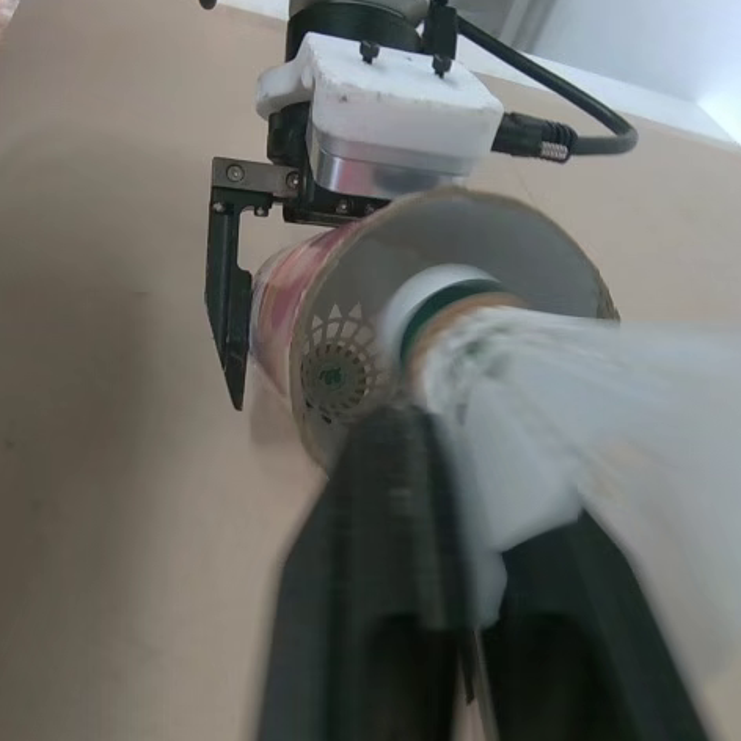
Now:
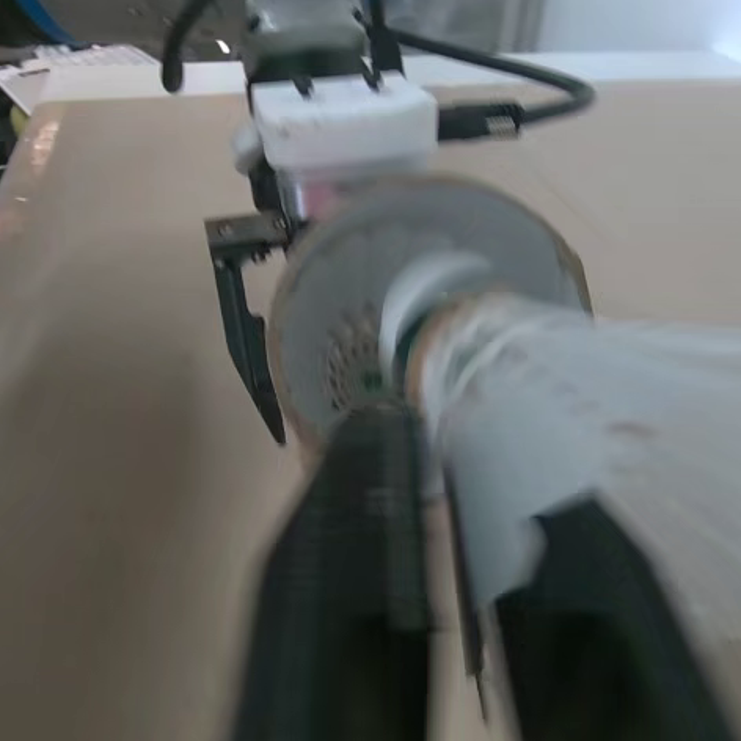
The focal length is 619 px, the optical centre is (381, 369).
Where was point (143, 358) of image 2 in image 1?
[93, 283]
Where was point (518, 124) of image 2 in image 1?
[570, 154]
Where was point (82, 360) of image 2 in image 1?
[22, 268]
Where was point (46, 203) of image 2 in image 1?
[1, 72]
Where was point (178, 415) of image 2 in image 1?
[124, 355]
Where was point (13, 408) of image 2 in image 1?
out of view
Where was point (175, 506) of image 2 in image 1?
[108, 457]
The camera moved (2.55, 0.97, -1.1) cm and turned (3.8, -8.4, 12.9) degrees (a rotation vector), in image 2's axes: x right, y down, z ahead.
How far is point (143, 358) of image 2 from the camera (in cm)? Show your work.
In image 1: (93, 283)
Lens distortion: small
Corrected for the turn = (93, 283) rotated by (-3.8, 8.4, -12.9) degrees = (191, 380)
Shift in x = 191 − 143 = 48 px
Pixels from centre = 191 − 381 = -190 px
Depth = (focal length × move right − pixels from centre × move ahead) ÷ shift = (619 × 2.55 − (-190) × (-1.1)) ÷ 48 = (1578.45 − 209) ÷ 48 = 1369.45 ÷ 48 = 28.5 cm
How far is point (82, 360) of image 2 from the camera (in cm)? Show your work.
In image 1: (22, 268)
Lens distortion: small
Corrected for the turn = (22, 268) rotated by (-3.8, 8.4, -12.9) degrees = (127, 382)
Shift in x = 127 − 82 = 45 px
Pixels from centre = 127 − 381 = -254 px
Depth = (focal length × move right − pixels from centre × move ahead) ÷ shift = (619 × 2.55 − (-254) × (-1.1)) ÷ 45 = (1578.45 − 279.4) ÷ 45 = 1299.05 ÷ 45 = 28.9 cm
